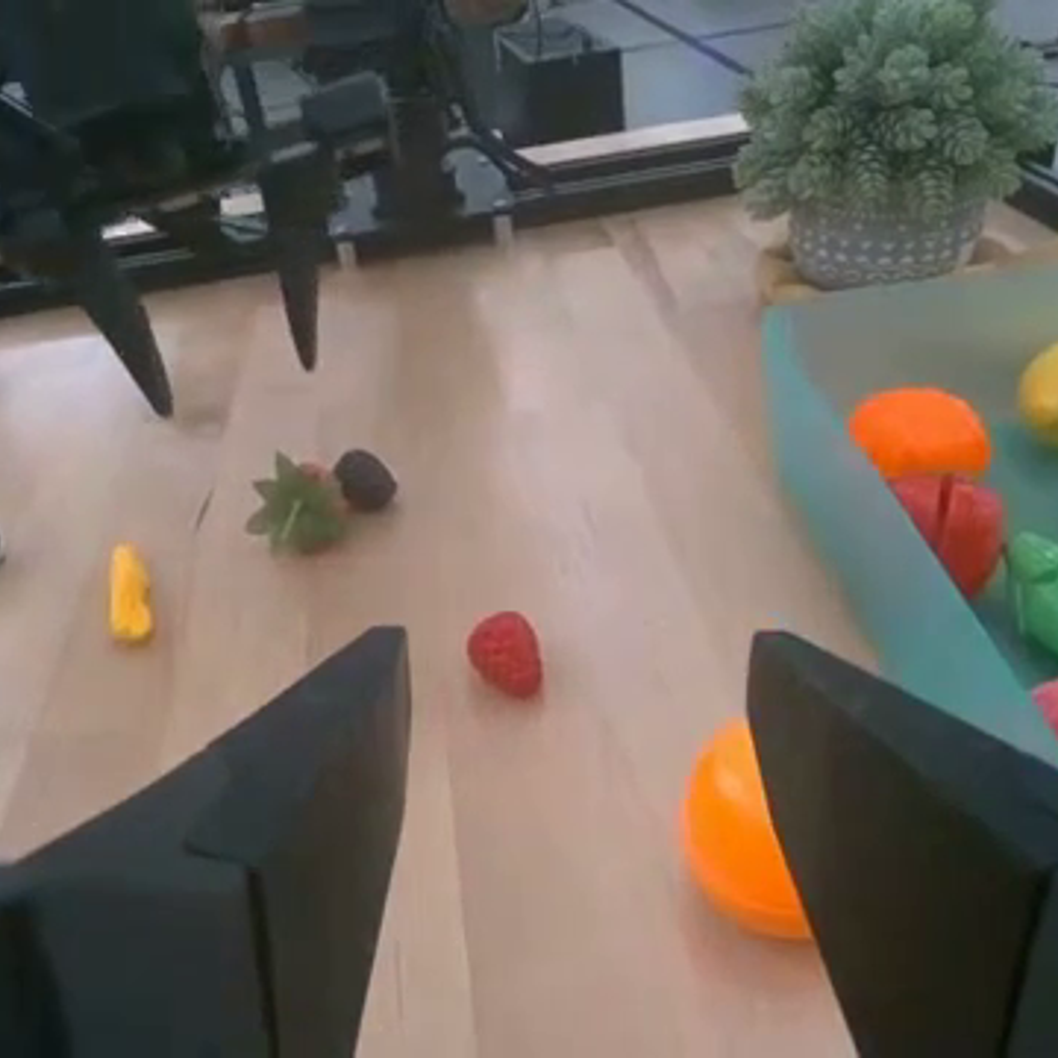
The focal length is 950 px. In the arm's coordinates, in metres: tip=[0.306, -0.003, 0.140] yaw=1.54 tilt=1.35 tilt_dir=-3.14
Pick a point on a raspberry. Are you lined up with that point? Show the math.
Raspberry: pixel (504, 653)
Going straight down, the gripper lands: below the picture
Gap right in the picture ≈ -0.029 m
Gap up in the picture ≈ 0.157 m
Picture right, in the arm's axes = (cos(yaw), sin(yaw)) = (cos(1.54), sin(1.54)) = (0.031, 1.000)
Picture up, in the arm's axes = (-sin(yaw), cos(yaw)) = (-1.000, 0.031)
Move = gap right × picture right + gap up × picture up = -0.029 × (0.031, 1.000) + 0.157 × (-1.000, 0.031) = (-0.158, -0.024) m
Goal = tip + move = (0.306, -0.003) + (-0.158, -0.024) = (0.148, -0.027) m
Distance to move = √((-0.158)² + (-0.024)²) = 0.160 m
Lined up (within 0.02 m)? 0.160 ≥ 0.02, so no
